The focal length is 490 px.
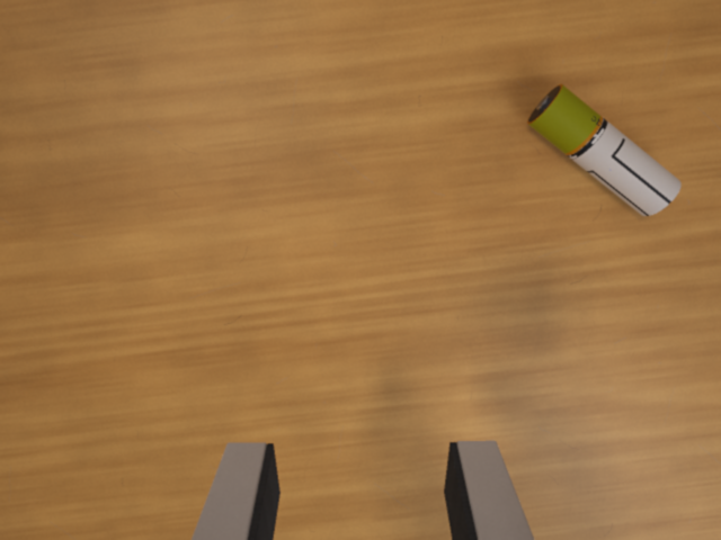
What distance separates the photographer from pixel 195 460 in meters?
0.25

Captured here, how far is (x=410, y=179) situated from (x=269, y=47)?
0.286ft

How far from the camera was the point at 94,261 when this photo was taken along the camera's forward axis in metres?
0.23

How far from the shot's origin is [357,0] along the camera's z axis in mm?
218

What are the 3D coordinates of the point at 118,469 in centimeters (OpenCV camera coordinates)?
(-12.5, 10.3, 25.3)

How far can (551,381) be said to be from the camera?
24.9 centimetres

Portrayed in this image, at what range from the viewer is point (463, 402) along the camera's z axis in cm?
25.0

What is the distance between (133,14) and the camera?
0.711ft

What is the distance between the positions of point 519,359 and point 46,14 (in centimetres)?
27.3

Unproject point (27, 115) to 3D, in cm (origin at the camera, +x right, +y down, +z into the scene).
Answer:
(-15.2, -7.1, 22.3)

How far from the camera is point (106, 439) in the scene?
250mm

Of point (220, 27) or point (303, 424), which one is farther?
point (303, 424)

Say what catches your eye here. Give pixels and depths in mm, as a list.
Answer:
- battery [604,151]: 211 mm

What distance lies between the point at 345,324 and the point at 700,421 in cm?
19.2

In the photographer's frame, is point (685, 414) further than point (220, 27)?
Yes

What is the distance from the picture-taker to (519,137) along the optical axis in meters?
0.23

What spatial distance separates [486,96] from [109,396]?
0.23m
